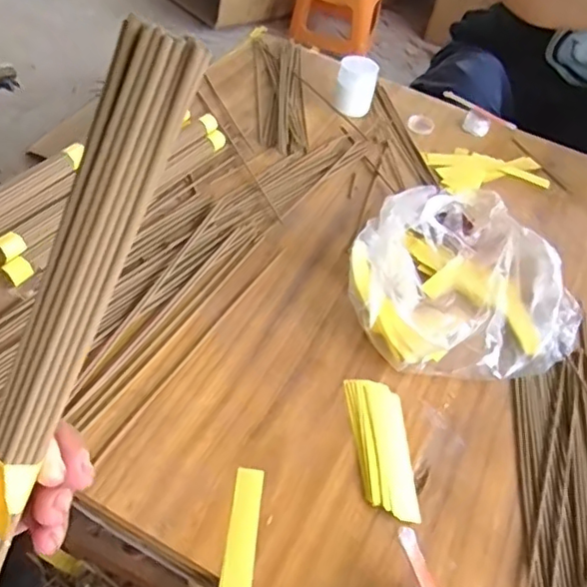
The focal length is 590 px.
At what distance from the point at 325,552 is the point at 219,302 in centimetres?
24.7

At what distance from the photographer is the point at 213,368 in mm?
521

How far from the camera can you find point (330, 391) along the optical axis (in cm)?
52.2

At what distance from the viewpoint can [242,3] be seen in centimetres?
184.4

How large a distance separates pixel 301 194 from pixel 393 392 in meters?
0.281

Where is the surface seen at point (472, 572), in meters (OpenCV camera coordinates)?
(0.132, 0.205, 0.434)

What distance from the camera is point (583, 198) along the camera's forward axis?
79.4 cm

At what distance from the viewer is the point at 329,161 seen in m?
0.753

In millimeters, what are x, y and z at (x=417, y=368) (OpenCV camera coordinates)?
(116, 71, 552)

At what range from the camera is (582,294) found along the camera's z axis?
66.1 cm

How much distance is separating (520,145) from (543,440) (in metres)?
0.495

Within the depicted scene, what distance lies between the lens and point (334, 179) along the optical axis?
733 mm

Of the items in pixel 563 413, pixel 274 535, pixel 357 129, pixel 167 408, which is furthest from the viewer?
pixel 357 129

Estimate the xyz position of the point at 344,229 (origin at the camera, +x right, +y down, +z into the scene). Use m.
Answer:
(0.059, -0.074, 0.679)

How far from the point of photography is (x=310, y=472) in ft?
1.543

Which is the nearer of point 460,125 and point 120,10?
point 460,125

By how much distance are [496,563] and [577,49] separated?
0.919 meters

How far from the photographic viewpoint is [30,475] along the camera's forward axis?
0.684ft

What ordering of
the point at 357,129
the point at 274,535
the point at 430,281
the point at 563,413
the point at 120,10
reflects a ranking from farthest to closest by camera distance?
the point at 120,10 → the point at 357,129 → the point at 430,281 → the point at 563,413 → the point at 274,535

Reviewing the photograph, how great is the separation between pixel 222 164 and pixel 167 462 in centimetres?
38.6

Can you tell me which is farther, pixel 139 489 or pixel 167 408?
pixel 167 408

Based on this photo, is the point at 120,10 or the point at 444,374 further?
the point at 120,10

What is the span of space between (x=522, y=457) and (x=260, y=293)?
0.923 feet
